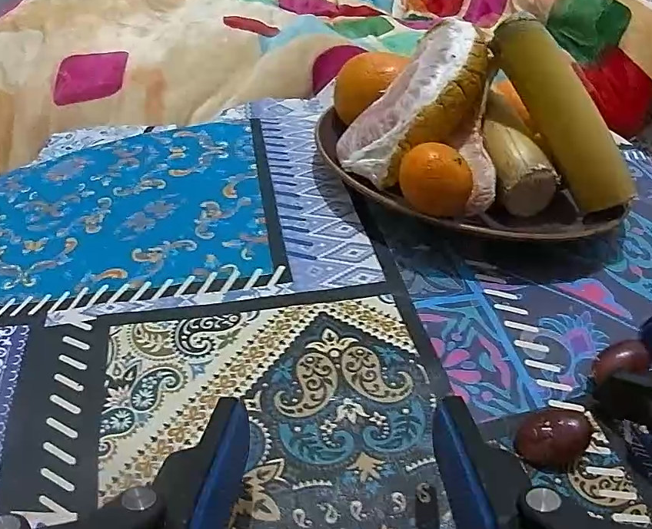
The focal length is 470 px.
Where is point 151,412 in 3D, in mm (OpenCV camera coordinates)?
(-61, 51, 151)

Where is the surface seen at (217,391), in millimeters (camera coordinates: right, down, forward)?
(-38, 44, 159)

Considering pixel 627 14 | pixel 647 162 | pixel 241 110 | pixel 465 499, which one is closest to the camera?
pixel 465 499

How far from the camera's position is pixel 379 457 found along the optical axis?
14.1cm

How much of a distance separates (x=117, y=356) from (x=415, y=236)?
14.6 cm

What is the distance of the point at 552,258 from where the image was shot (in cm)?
22.0

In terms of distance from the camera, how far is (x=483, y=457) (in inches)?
3.46

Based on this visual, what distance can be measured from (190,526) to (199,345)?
0.108 m

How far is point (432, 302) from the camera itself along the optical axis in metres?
0.195

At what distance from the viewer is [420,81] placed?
0.217 m

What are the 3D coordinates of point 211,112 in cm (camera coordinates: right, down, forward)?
(-12.0, -16.0, 46.8)

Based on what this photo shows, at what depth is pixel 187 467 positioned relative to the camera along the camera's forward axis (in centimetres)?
8.7

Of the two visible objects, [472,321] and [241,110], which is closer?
[472,321]

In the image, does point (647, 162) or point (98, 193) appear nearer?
point (98, 193)

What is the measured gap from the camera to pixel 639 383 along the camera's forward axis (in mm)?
133

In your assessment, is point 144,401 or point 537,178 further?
point 537,178

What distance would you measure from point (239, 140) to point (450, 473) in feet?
0.853

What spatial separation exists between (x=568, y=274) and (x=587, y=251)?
0.028 meters

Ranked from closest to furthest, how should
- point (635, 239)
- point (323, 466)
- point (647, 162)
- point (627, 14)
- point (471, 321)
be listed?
1. point (323, 466)
2. point (471, 321)
3. point (635, 239)
4. point (647, 162)
5. point (627, 14)

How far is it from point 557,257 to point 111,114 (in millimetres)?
453

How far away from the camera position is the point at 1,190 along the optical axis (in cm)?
26.5

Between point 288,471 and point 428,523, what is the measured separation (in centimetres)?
4.6

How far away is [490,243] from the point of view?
0.228 m
